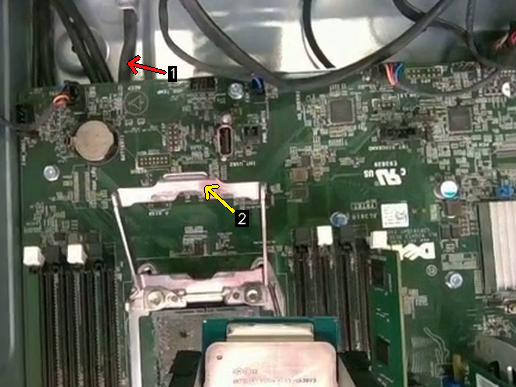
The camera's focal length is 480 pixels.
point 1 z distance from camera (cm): 24.8
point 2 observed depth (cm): 23.1
